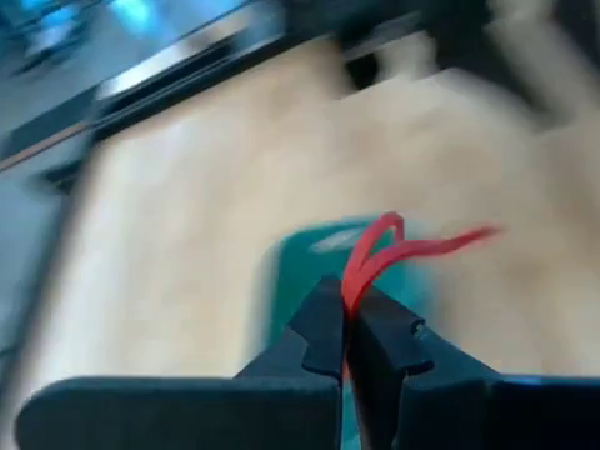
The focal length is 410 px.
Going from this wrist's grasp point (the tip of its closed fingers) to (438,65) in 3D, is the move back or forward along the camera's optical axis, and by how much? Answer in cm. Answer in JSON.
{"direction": "forward", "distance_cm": 9.1}

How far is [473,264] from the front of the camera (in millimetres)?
276

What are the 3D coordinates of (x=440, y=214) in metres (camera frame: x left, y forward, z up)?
(-0.107, 0.308, 0.008)

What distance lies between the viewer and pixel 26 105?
3219 mm

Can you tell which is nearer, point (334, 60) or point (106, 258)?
point (334, 60)

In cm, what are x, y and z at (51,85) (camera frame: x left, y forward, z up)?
(196.3, 320.6, 110.2)

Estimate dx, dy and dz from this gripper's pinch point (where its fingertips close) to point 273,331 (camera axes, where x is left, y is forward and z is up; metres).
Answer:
(0.030, 0.179, -0.056)

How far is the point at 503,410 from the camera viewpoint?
35 mm

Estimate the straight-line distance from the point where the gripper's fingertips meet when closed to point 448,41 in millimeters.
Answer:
144

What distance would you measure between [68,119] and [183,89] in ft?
0.833

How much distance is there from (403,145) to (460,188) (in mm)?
72

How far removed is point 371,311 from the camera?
81mm

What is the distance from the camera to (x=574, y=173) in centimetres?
27.9

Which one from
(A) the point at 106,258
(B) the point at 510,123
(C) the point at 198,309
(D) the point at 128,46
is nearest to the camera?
(B) the point at 510,123

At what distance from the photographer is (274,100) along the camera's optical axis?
1.579 ft

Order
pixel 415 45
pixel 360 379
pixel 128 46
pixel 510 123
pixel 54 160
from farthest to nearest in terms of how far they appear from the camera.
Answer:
pixel 128 46 > pixel 54 160 > pixel 510 123 > pixel 415 45 > pixel 360 379

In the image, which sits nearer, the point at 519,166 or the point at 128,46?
the point at 519,166

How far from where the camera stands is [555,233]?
0.864ft

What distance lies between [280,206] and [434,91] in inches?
7.10

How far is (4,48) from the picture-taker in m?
3.715

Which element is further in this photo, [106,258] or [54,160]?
[54,160]

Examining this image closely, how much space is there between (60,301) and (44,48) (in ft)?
13.841

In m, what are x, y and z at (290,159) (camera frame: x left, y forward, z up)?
(0.010, 0.413, 0.067)

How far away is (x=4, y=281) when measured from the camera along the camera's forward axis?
206.4 centimetres

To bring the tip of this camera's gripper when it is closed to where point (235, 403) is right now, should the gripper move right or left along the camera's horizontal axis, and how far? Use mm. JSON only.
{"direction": "left", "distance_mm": 17}

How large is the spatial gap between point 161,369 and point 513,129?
350 mm

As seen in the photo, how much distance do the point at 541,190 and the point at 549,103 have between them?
0.439ft
